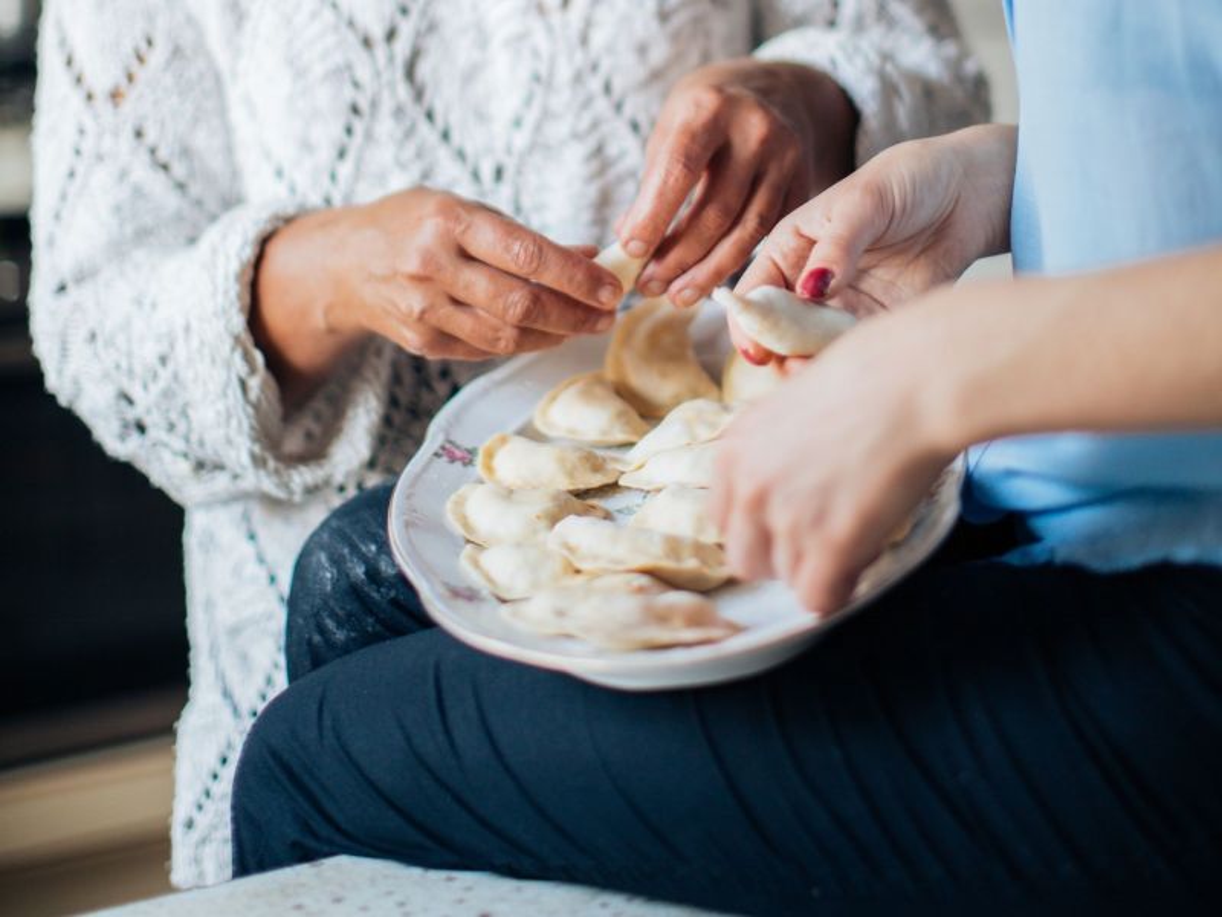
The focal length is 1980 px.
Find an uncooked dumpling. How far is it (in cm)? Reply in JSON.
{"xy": [622, 616], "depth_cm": 95.7}
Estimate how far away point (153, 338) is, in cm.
141.2
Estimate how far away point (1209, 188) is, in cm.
95.5
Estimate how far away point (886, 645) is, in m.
0.970
